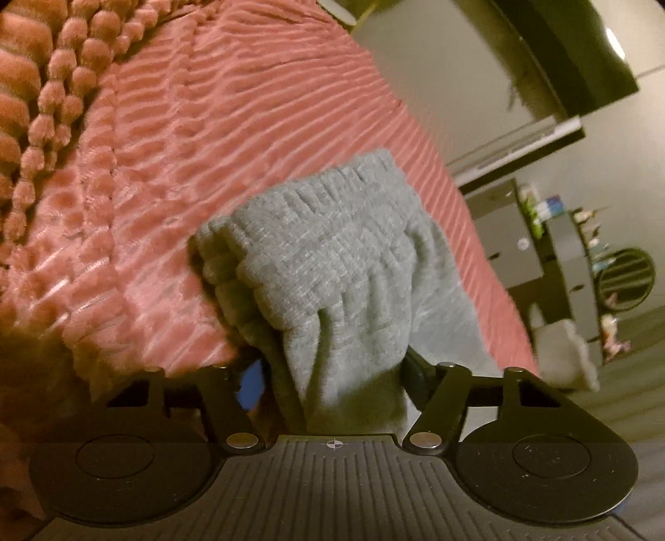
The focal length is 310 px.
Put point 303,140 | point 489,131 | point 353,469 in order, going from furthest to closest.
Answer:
point 489,131 → point 303,140 → point 353,469

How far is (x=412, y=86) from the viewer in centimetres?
143.3

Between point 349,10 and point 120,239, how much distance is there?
1823mm

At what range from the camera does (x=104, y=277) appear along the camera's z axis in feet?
0.305

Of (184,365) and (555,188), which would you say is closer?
(184,365)

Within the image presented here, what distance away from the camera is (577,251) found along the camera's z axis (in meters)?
1.100

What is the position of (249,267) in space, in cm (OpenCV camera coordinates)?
(-3.0, -0.2, 10.6)

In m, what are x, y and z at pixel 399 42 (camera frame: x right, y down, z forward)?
(0.348, -1.249, 1.314)

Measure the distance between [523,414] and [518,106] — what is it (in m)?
1.738

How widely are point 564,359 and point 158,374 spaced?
1.579 meters

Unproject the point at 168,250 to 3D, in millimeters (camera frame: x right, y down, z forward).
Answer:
(-69, -10, 116)

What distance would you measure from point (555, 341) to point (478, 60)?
1452 mm

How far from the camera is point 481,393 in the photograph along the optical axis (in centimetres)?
8.2

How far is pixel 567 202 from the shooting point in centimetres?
127.5

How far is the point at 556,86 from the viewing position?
102.7 cm

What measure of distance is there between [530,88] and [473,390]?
1.741 meters

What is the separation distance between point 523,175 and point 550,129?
12.58 inches

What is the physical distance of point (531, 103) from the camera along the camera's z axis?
1.188 meters

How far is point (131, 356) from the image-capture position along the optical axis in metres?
0.094

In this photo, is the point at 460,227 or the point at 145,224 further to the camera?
the point at 460,227

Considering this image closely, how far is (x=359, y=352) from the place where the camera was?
0.120 metres

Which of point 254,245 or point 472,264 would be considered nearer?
point 254,245

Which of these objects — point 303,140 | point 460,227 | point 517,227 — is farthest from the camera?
point 517,227
